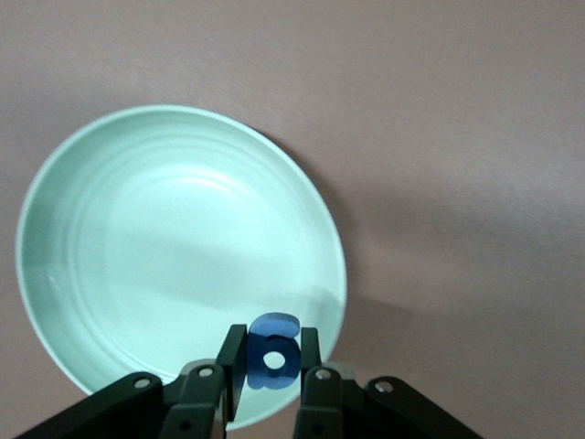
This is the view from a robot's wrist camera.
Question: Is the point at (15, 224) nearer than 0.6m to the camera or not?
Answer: yes

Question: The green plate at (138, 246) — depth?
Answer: 0.229m

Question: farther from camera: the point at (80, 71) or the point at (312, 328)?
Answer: the point at (80, 71)

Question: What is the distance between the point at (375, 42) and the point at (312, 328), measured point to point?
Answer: 0.158m

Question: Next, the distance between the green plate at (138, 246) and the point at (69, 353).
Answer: 0.083m

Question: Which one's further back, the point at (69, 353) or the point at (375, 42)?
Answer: the point at (69, 353)

